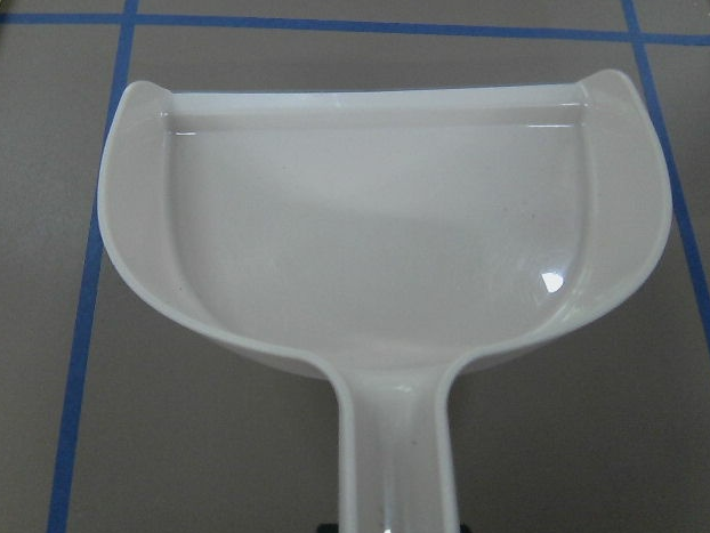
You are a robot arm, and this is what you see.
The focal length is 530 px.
[request] How far is pixel <232, 190> from me, looking through this camera in centimetres?
[reply] 25.0
[request] Estimate depth: pixel <89, 269>. Give it in centimetres.
[reply] 33.3
[request] In this picture, how far from the camera is pixel <118, 408> in centimetres?
[reply] 30.7
[request] Depth to pixel <31, 224>, please. Give it in centimetres.
[reply] 34.1
[request] Tell me whether pixel <109, 502> is closer to the camera than pixel <696, 362>. Reply YES or NO.
[reply] YES
[request] For this image, determine the depth of pixel <364, 27>. Give it in centimetres.
[reply] 40.8
[request] If you stretched a string from pixel <31, 224> straight to pixel <89, 269>, how long would it be in centimetres?
[reply] 5.1
